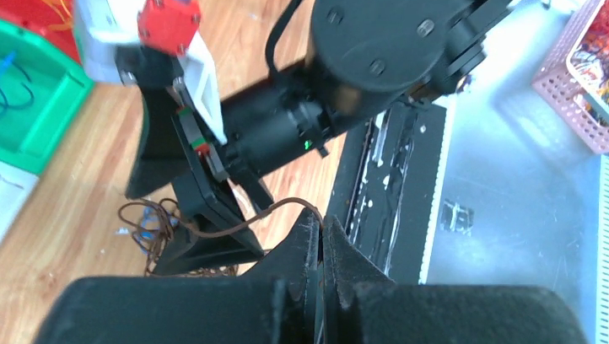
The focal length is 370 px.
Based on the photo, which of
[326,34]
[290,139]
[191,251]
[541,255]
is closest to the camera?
[326,34]

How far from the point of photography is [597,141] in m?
0.626

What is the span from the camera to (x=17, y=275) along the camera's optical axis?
15.04 inches

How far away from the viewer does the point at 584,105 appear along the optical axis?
60.0 cm

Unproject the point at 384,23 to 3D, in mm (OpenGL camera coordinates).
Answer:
(33, 62, -149)

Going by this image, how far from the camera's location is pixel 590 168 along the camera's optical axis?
644mm

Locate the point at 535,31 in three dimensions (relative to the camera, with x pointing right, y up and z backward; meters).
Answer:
(0.452, 0.275, -0.686)

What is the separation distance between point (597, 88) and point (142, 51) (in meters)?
0.784

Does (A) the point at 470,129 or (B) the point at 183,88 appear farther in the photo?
(A) the point at 470,129

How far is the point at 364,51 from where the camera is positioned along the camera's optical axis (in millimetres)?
149

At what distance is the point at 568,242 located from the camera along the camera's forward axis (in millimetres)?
593

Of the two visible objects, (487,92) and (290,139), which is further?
(487,92)

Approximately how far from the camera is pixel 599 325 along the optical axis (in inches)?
22.51

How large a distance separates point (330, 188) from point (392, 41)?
0.356 metres

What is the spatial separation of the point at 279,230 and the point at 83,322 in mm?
438

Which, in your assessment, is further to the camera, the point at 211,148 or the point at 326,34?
the point at 211,148

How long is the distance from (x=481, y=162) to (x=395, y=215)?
0.187m

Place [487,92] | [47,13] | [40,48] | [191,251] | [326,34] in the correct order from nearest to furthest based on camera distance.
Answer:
[326,34], [191,251], [40,48], [47,13], [487,92]

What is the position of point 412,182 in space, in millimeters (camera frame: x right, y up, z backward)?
(161, -16, -532)

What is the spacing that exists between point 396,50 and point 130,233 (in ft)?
1.236

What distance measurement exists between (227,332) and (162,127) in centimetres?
23.0

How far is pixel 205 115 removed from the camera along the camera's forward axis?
0.186 meters

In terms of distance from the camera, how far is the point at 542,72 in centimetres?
64.0
